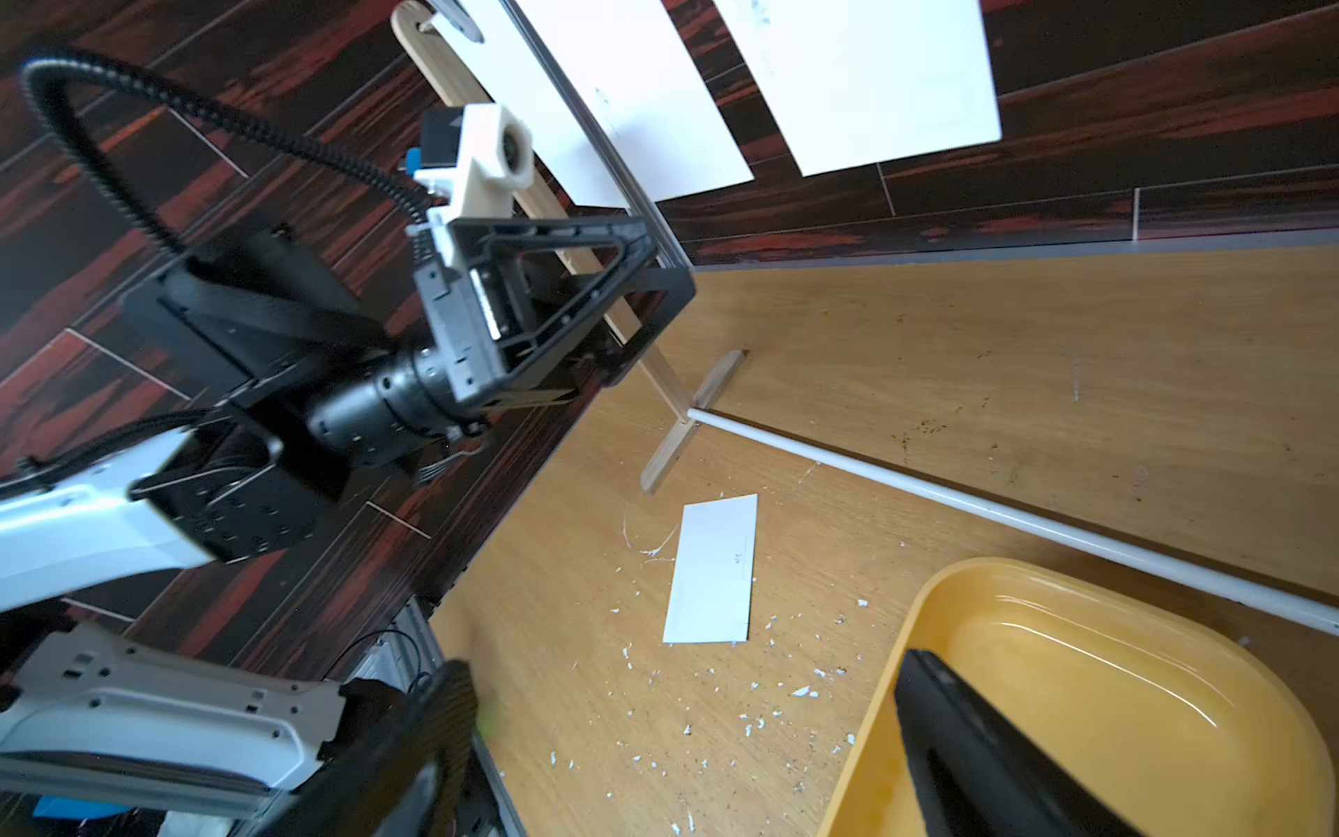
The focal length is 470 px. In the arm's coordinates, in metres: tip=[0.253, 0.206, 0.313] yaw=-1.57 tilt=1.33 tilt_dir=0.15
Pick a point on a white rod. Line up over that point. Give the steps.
White rod: pixel (1010, 515)
Going straight down, the gripper lands: below the picture
Error right in the picture ~ 0.115 m
Error up in the picture ~ 0.180 m
Picture right, in the arm's axes = (cos(yaw), sin(yaw)) = (cos(-1.57), sin(-1.57)) = (0.001, -1.000)
Picture up, in the arm's axes = (-sin(yaw), cos(yaw)) = (1.000, 0.001)
Move = error right * picture right + error up * picture up = 0.115 * (0.001, -1.000) + 0.180 * (1.000, 0.001) = (0.180, -0.115) m
New position = tip + move = (0.253, 0.206) + (0.180, -0.115) = (0.433, 0.091) m
Distance to move = sqrt(0.180**2 + (-0.115)**2) = 0.214 m
Lined up before the move (within 0.02 m)? 0.214 >= 0.02, so no
